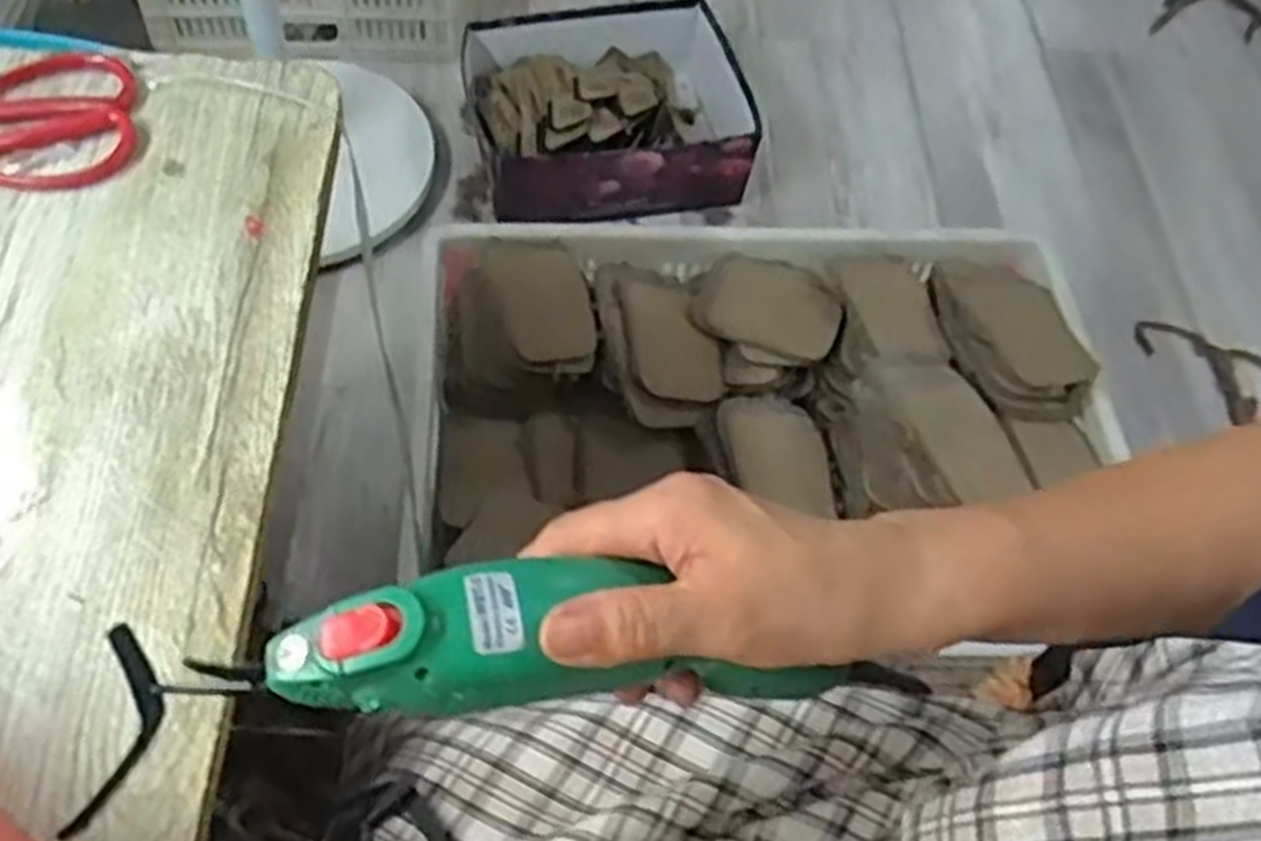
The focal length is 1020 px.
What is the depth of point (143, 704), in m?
0.392
